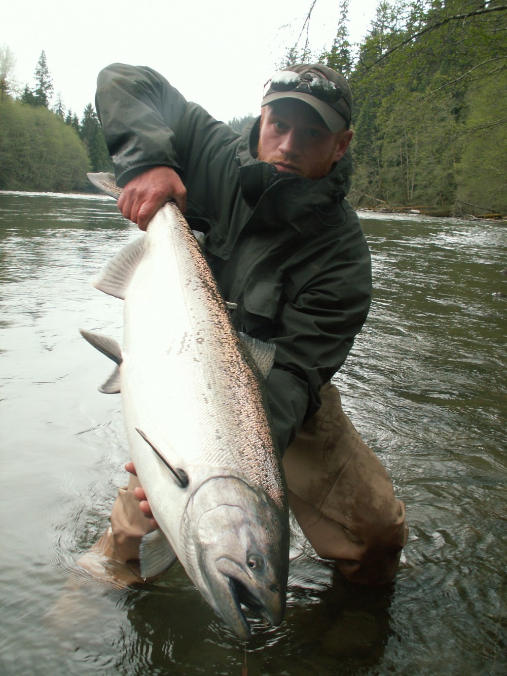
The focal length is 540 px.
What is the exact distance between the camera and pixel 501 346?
638 cm

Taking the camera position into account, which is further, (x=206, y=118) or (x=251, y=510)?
(x=206, y=118)

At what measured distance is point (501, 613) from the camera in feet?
7.43

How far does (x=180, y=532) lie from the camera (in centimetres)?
153

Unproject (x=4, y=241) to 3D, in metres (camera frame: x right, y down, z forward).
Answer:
(-5.47, -2.12, 11.81)

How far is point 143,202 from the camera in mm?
2316

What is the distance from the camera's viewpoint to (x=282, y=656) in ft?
6.68

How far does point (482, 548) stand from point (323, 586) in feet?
2.72

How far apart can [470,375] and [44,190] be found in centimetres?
5777

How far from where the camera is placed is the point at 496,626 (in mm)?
2203

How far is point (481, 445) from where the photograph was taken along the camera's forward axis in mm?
3791

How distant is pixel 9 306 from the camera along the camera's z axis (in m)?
6.45

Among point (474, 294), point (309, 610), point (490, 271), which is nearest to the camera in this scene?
point (309, 610)

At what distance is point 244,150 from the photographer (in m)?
2.63

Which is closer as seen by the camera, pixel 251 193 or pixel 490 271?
pixel 251 193

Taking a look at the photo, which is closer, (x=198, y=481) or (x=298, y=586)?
(x=198, y=481)

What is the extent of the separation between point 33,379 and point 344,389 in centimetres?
262

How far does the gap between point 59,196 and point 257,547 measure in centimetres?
4721

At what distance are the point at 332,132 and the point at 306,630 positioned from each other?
7.32ft

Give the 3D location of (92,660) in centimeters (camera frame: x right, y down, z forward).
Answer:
(-59, 119, 198)

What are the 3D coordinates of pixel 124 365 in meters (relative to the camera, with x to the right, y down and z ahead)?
(-0.49, 0.11, 2.05)

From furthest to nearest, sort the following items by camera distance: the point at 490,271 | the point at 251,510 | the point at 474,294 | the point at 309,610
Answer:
the point at 490,271 > the point at 474,294 > the point at 309,610 > the point at 251,510

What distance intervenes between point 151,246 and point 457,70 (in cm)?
998
